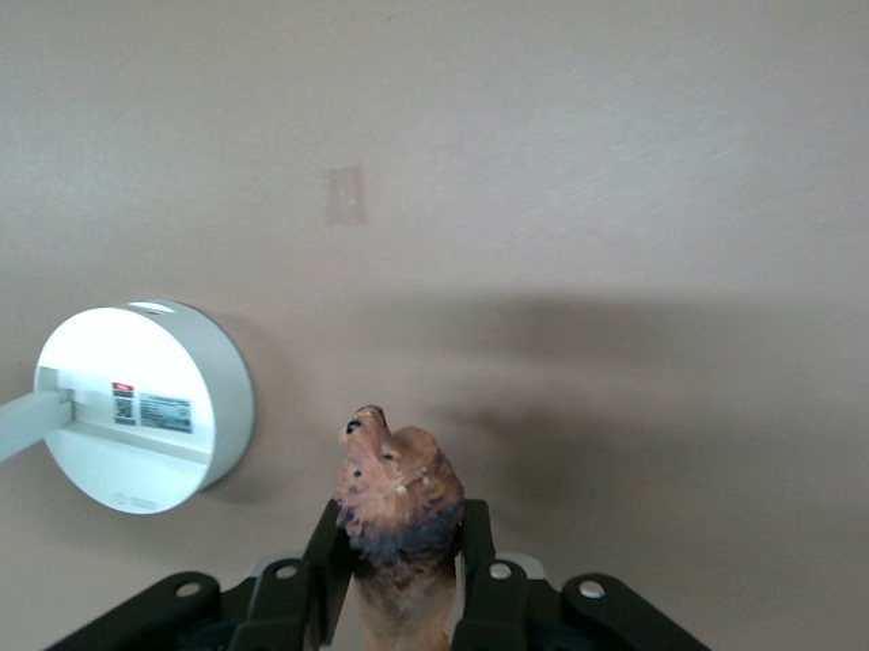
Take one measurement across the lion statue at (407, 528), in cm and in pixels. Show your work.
True span ≈ 3.1 cm
Endpoints: (341, 528), (459, 528)
Apparent span = 459 − 341 = 118 px
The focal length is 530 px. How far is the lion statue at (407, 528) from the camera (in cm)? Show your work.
Distance from the camera = focal length × true span / apparent span = 530 × 3.1 / 118 = 13.9 cm
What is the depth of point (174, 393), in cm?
28.3
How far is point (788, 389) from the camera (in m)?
0.23
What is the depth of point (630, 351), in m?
0.25
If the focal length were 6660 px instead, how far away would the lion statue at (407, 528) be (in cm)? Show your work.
Distance from the camera = focal length × true span / apparent span = 6660 × 3.1 / 118 = 175.0 cm
